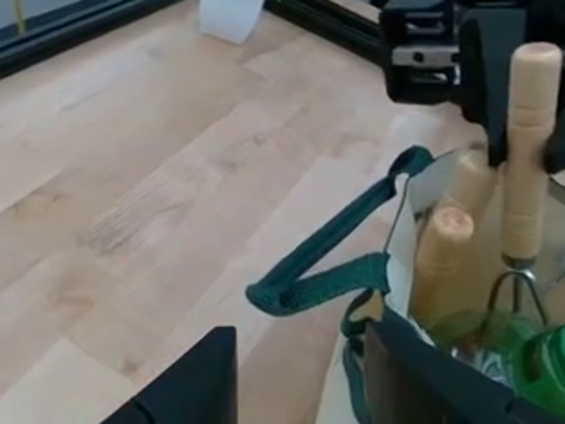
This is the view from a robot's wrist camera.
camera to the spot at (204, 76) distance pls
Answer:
Maybe 58.4 cm.
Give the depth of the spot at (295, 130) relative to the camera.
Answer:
About 56.1 cm.
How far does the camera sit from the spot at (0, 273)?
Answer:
Depth: 34.0 cm.
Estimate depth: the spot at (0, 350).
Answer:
Close to 30.4 cm.
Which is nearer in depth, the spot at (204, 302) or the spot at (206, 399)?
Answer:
That's the spot at (206, 399).
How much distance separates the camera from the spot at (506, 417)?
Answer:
Estimated at 6.9 cm.
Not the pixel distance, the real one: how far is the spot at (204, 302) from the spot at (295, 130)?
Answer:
23.8 cm or so.
